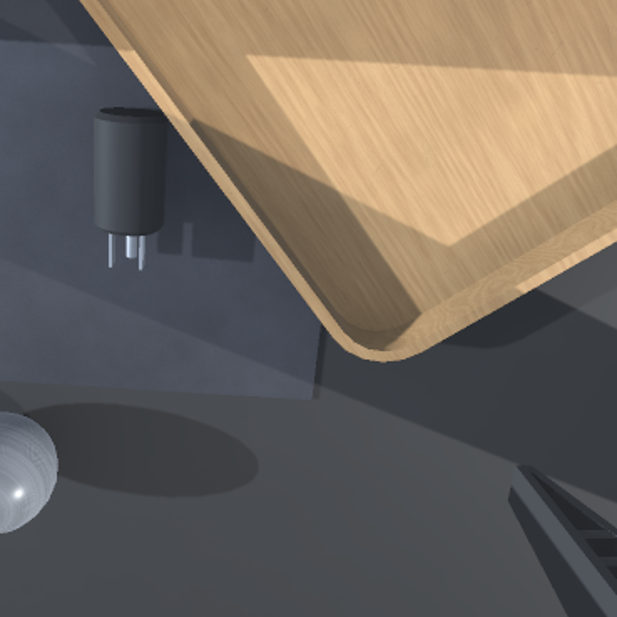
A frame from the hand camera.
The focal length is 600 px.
The lateral offset of the charger at pixel (129, 176) from the gripper fingertips is 4 cm to the left.
In the wrist camera image, the vertical offset of the charger at pixel (129, 176) from the gripper's pointing line is 3 cm up.
Along the tool axis, the charger at pixel (129, 176) sits beyond the tool tip by 13 cm.
Seen from the camera, the tray at pixel (425, 52) lies at a depth of 23 cm.
